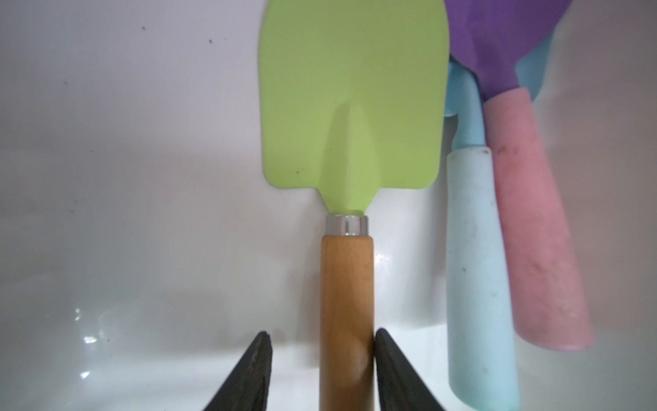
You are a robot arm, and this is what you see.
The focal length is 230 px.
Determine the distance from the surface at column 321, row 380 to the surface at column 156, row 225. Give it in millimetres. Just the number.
89
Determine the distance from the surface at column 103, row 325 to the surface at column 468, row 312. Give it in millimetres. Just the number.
154
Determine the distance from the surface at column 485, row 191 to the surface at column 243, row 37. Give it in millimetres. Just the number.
114
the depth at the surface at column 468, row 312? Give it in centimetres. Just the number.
9.4
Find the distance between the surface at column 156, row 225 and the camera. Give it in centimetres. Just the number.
9.6
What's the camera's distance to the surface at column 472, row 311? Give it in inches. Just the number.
3.7
